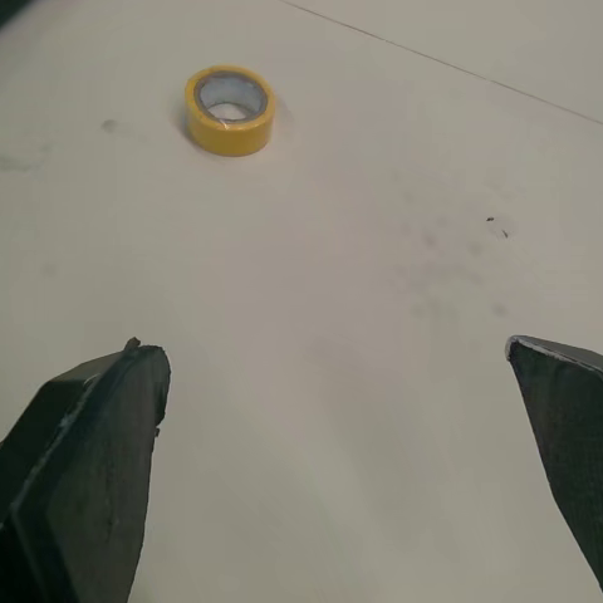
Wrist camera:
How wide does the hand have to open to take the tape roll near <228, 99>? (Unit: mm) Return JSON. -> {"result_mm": 43}
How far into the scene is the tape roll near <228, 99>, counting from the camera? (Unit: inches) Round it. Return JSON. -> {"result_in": 10}
